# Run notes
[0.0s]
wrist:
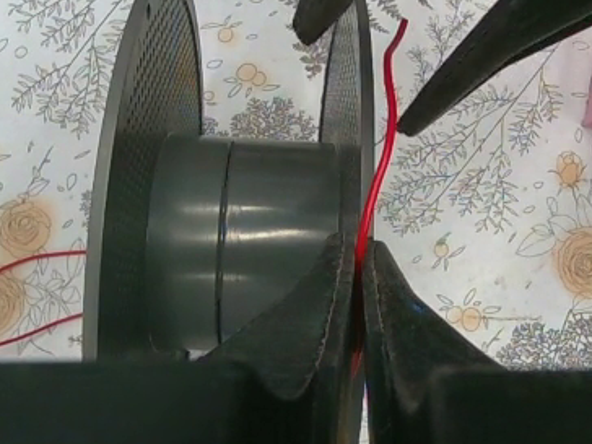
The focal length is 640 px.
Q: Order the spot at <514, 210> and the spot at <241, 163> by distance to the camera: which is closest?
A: spot at <241, 163>
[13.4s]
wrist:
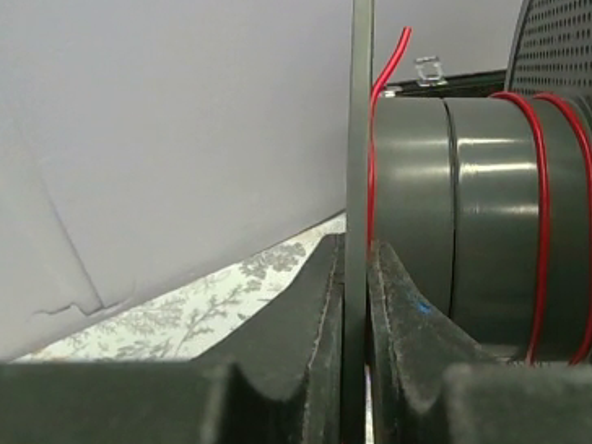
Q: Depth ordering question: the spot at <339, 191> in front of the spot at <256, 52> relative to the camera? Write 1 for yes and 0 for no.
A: 0
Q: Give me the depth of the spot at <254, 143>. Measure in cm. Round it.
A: 70
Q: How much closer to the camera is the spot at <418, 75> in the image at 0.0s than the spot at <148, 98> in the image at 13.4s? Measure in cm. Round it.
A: 24
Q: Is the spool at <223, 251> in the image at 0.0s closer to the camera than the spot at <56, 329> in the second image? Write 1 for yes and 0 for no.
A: 1
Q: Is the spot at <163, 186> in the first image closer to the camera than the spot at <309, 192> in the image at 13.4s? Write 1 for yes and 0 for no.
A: 1
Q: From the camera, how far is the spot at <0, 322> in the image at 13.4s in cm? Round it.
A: 71
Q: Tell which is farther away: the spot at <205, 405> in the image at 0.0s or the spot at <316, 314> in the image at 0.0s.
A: spot at <316, 314> in the image at 0.0s
